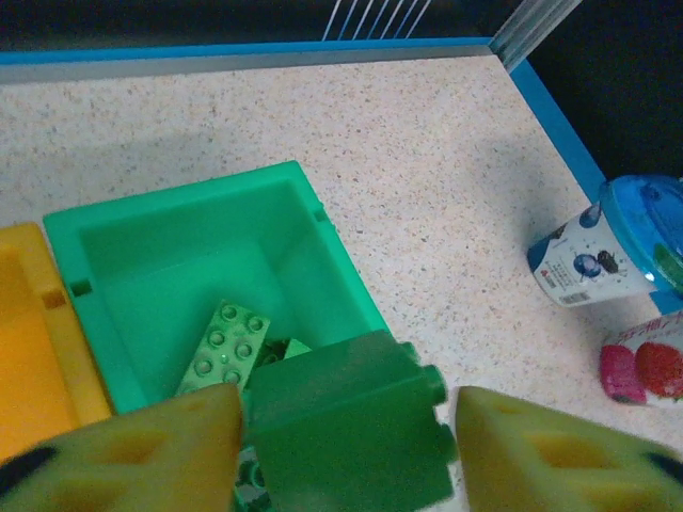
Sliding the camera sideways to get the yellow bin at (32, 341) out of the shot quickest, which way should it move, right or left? right
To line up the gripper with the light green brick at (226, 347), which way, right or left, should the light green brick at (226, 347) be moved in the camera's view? right
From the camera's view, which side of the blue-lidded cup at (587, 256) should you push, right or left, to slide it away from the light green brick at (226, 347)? left
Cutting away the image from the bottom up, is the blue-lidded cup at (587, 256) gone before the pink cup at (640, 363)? no
